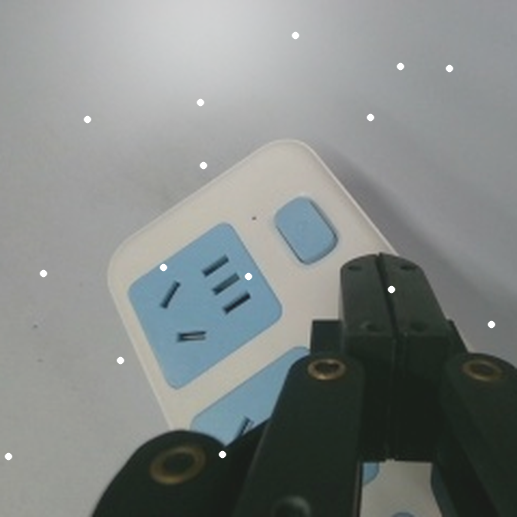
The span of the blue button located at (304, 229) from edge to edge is 1.2cm.
